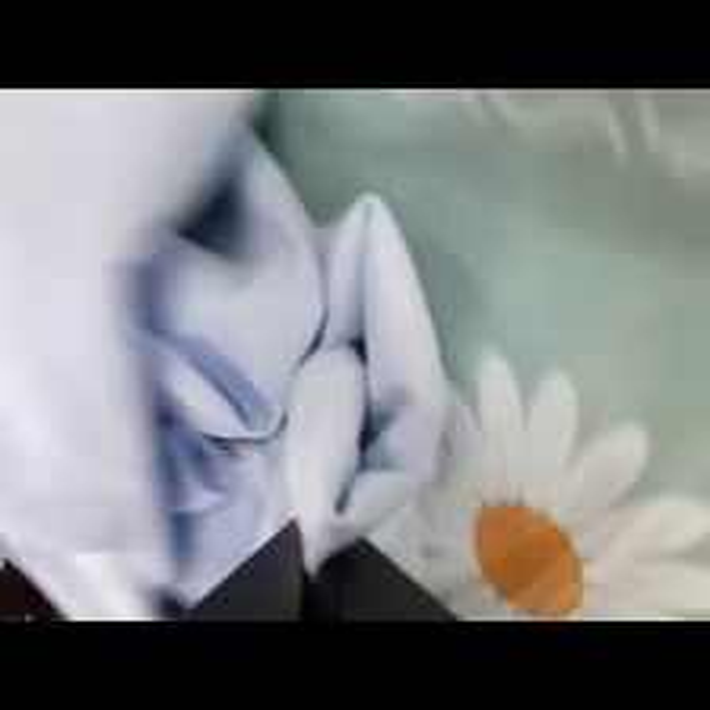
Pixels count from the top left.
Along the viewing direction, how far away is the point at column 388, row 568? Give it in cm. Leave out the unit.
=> 15.5
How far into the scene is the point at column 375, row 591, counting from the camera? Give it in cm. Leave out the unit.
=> 14.4
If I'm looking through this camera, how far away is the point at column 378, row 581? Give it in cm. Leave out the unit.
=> 14.8
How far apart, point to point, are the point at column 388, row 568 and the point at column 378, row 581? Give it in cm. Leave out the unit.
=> 0.7
